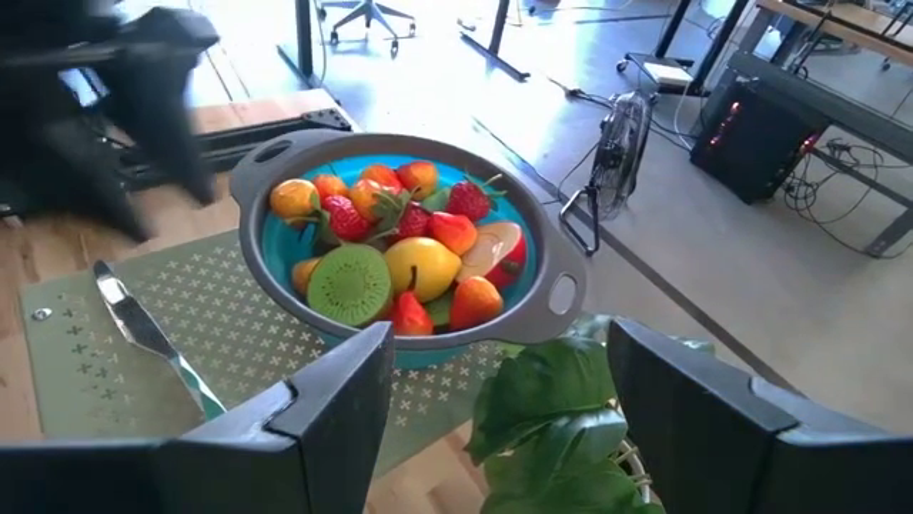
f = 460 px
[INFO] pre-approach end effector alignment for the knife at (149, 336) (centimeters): left 21.2, then down 9.3
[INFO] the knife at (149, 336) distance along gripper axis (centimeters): 15.8
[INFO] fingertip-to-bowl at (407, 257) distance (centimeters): 18.5
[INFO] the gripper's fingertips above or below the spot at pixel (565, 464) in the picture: above
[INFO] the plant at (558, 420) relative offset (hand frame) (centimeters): right 3.8, then down 11.1, then forward 10.3
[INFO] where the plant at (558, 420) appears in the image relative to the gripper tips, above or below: below
